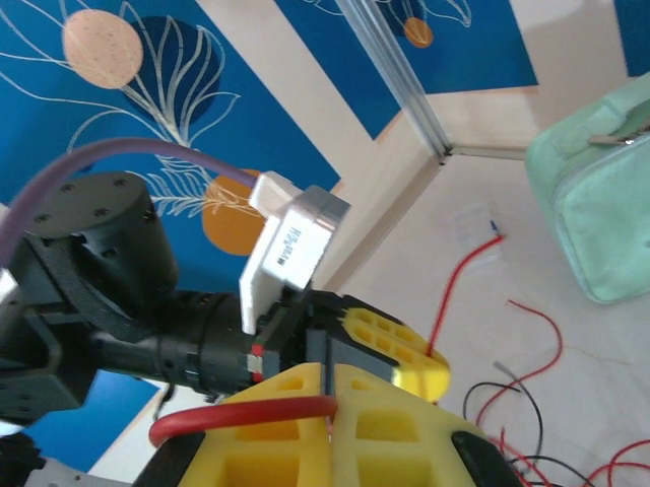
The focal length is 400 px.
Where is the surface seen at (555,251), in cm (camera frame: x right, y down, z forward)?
(33.6, 1.1, 57.4)

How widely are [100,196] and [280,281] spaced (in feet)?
0.314

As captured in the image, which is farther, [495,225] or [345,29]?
[345,29]

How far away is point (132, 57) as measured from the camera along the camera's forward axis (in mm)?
590

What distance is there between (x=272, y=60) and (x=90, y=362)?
1.989 feet

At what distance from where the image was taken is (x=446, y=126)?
0.875 meters

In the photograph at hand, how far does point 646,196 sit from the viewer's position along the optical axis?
0.374 m

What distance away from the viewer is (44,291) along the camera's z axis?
19.8 cm

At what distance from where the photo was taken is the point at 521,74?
0.636 metres

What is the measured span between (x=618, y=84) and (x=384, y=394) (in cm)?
66.0

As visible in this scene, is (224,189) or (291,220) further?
(224,189)

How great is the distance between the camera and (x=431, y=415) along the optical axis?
0.225ft

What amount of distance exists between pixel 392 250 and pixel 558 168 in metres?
0.428

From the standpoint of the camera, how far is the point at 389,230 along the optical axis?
0.838 meters

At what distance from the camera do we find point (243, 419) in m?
0.069

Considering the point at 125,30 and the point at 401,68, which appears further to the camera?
the point at 401,68

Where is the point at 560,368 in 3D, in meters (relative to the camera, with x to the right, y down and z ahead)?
(0.284, 0.150, 0.474)
